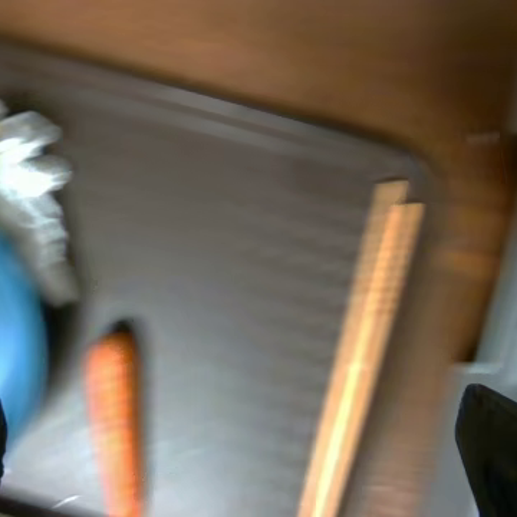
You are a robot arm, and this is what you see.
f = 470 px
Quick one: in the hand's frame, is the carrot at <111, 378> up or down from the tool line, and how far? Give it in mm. 114 down
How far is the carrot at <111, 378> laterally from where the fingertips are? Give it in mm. 67 to the left
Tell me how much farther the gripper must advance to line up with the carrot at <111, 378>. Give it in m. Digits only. 0.155
